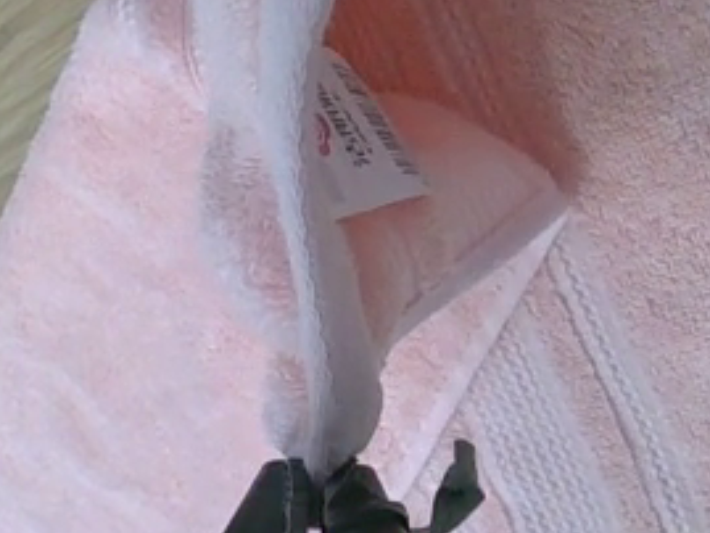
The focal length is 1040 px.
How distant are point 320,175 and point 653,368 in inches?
4.51

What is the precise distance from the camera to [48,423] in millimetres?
375

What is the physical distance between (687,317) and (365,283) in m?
0.099

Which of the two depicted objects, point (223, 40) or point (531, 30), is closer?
point (223, 40)

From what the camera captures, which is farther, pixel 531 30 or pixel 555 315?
pixel 555 315

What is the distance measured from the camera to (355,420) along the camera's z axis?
14.1 centimetres

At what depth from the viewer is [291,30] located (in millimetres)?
157

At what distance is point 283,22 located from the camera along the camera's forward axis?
6.21 inches

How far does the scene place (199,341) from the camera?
1.009 ft

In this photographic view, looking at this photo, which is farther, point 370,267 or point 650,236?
point 650,236

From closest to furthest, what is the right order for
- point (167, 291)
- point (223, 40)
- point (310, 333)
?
1. point (310, 333)
2. point (223, 40)
3. point (167, 291)

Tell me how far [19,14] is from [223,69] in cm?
17.0

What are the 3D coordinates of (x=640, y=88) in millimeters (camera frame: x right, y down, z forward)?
(58, -36, 213)

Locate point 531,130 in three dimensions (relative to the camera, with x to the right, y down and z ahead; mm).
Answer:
(39, -30, 230)

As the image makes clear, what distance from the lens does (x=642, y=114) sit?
0.703 ft

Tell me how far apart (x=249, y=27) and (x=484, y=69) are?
82 millimetres

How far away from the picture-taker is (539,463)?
0.264 meters

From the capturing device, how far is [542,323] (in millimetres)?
247

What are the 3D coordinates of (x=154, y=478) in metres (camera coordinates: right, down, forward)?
(-0.069, 0.073, 0.351)

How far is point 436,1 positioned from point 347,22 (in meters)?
0.021

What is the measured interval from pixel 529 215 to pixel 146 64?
117 millimetres

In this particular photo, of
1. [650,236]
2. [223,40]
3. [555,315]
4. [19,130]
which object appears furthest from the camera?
[19,130]

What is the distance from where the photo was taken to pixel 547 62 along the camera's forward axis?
0.224 meters
